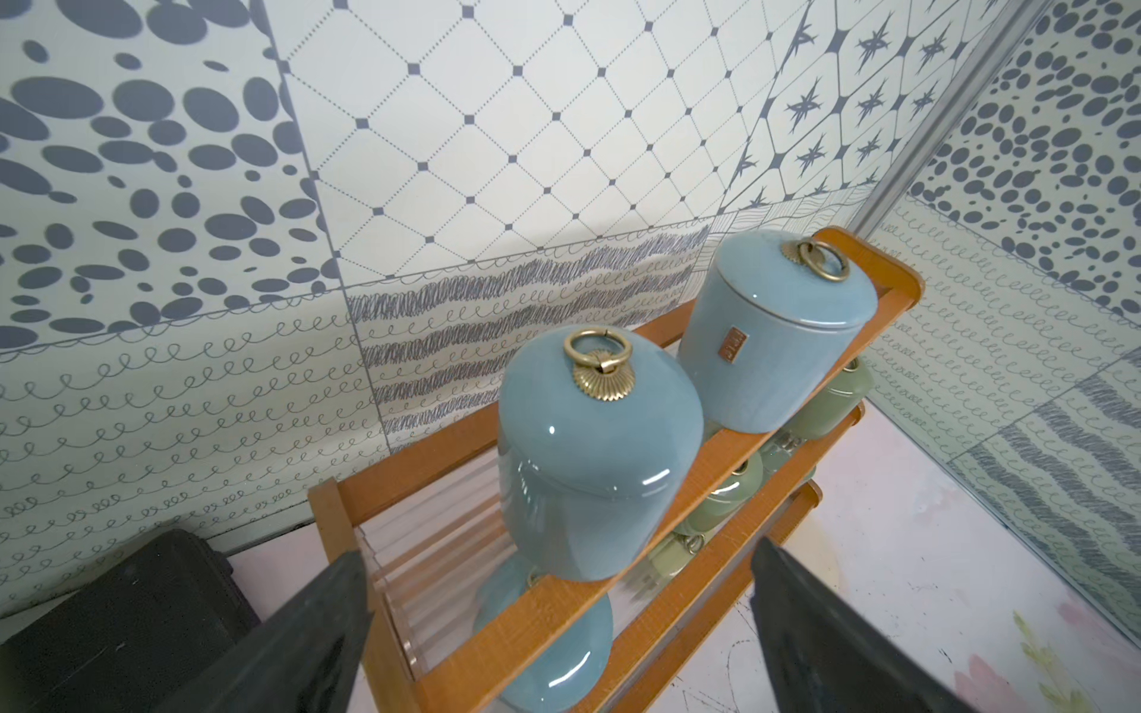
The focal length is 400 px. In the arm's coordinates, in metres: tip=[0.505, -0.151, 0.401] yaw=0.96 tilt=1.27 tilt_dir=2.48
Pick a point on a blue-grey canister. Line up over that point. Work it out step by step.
Blue-grey canister: pixel (556, 681)
Spot straight below the gripper: (533, 654)
Gap right in the image ≈ 0.016 m
Gap up in the image ≈ 0.000 m
Image right, in the arm's axes = (cos(yaw), sin(yaw)) = (cos(0.96), sin(0.96)) = (0.574, 0.819)
Image up, in the arm's axes = (-sin(yaw), cos(yaw)) = (-0.819, 0.574)
Move = gap right * image right + gap up * image up = 0.016 * (0.574, 0.819) + 0.000 * (-0.819, 0.574) = (0.009, 0.013) m
Goal = tip + move = (0.505, -0.151) + (0.009, 0.013) = (0.514, -0.138) m
Distance to move = sqrt(0.009^2 + 0.013^2) = 0.016 m
Lined up before moving (within 0.02 m)? 0.016 < 0.02, so yes
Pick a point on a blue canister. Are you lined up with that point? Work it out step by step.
Blue canister: pixel (786, 300)
Spot straight below the gripper: (533, 654)
Gap right in the image ≈ 0.106 m
Gap up in the image ≈ 0.114 m
Image right, in the arm's axes = (cos(yaw), sin(yaw)) = (cos(0.96), sin(0.96)) = (0.574, 0.819)
Image up, in the arm's axes = (-sin(yaw), cos(yaw)) = (-0.819, 0.574)
Move = gap right * image right + gap up * image up = 0.106 * (0.574, 0.819) + 0.114 * (-0.819, 0.574) = (-0.033, 0.152) m
Goal = tip + move = (0.505, -0.151) + (-0.033, 0.152) = (0.472, 0.001) m
Distance to move = sqrt((-0.033)^2 + 0.152^2) = 0.156 m
Lined up (within 0.02 m)? 0.156 >= 0.02, so no
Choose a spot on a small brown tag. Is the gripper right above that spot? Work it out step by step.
Small brown tag: pixel (734, 340)
Spot straight below the gripper: (533, 654)
Gap right in the image ≈ 0.093 m
Gap up in the image ≈ 0.115 m
Image right, in the arm's axes = (cos(yaw), sin(yaw)) = (cos(0.96), sin(0.96)) = (0.574, 0.819)
Image up, in the arm's axes = (-sin(yaw), cos(yaw)) = (-0.819, 0.574)
Move = gap right * image right + gap up * image up = 0.093 * (0.574, 0.819) + 0.115 * (-0.819, 0.574) = (-0.041, 0.142) m
Goal = tip + move = (0.505, -0.151) + (-0.041, 0.142) = (0.464, -0.009) m
Distance to move = sqrt((-0.041)^2 + 0.142^2) = 0.148 m
Lined up (within 0.02 m)? 0.148 >= 0.02, so no
